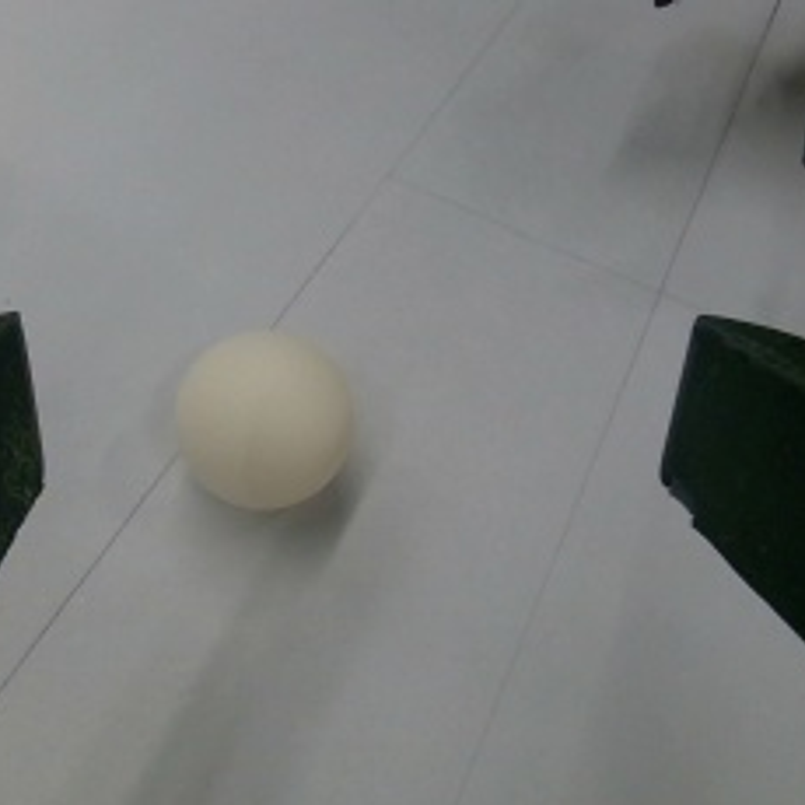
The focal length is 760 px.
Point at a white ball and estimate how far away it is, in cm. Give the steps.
Pixel: (264, 393)
Edges: (264, 334), (264, 509)
Size in pixels = 509 − 334 = 175 px
Physical size ≈ 3.8 cm
Distance = focal length × physical size / size in pixels = 760 × 3.8 / 175 = 16.5 cm
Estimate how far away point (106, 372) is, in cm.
20.0
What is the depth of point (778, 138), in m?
0.274
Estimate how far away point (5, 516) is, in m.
0.089
